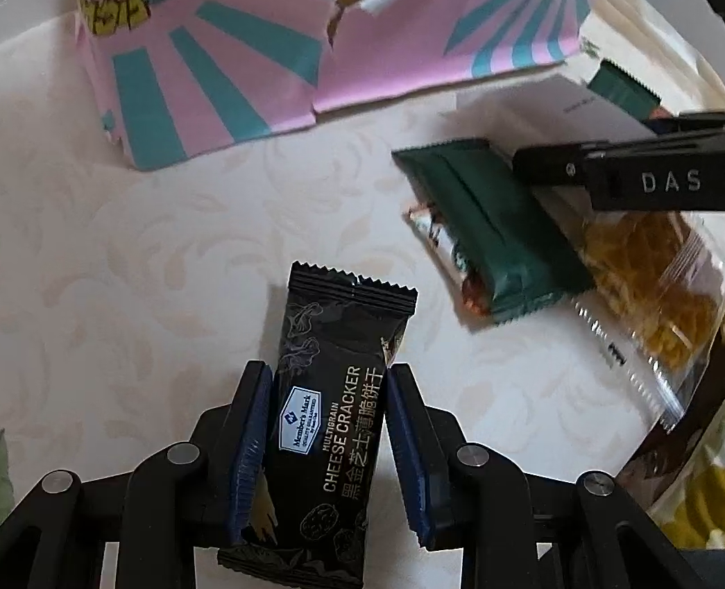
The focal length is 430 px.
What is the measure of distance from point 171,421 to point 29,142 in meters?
0.16

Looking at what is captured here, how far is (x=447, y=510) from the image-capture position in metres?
0.07

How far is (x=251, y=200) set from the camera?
0.17m

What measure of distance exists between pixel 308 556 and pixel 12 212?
0.609ft

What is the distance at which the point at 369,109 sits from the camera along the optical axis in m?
0.20

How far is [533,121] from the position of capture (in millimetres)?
179

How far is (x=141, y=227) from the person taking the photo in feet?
0.51

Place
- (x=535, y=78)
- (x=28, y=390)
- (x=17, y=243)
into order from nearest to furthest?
1. (x=28, y=390)
2. (x=17, y=243)
3. (x=535, y=78)

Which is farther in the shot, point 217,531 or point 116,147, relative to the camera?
point 116,147

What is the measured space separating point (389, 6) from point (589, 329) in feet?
0.53

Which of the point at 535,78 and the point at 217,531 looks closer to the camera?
the point at 217,531

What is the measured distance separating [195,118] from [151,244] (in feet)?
0.18

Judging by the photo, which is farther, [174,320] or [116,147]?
[116,147]

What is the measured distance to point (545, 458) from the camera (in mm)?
144

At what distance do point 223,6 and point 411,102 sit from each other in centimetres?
12.2

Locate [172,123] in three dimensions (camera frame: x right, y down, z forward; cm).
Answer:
(-7.5, -6.8, 14.9)

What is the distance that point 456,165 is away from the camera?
185 mm

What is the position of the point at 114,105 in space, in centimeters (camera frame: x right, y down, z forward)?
(-9.2, -7.0, 12.9)

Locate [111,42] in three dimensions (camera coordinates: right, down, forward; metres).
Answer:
(-0.080, -0.081, 0.102)

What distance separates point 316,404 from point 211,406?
43 mm

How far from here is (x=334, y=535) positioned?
0.325ft

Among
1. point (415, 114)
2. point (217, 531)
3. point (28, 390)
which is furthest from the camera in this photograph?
point (415, 114)

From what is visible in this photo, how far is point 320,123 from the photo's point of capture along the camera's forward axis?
19.2cm
